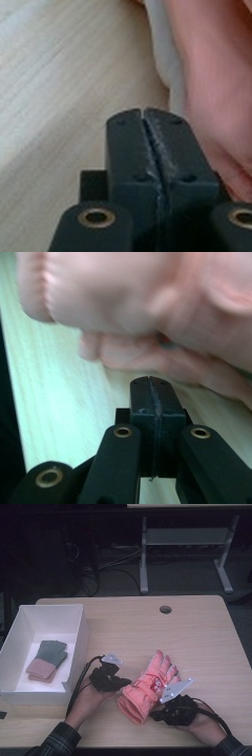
* **the surface at column 13, row 236–the surface at column 101, row 23 distance (centimeters):** 7.8
* **more distant of the surface at column 123, row 222 / the surface at column 74, row 154:** surface at column 74, row 154
* **distance camera to the surface at column 187, row 99 (centimeters):** 13.4
* **the surface at column 101, row 23 vs the surface at column 13, row 236 depth delta (centimeters):** 3.6
* **farther target (the surface at column 130, row 82, the surface at column 7, row 220):** surface at column 130, row 82
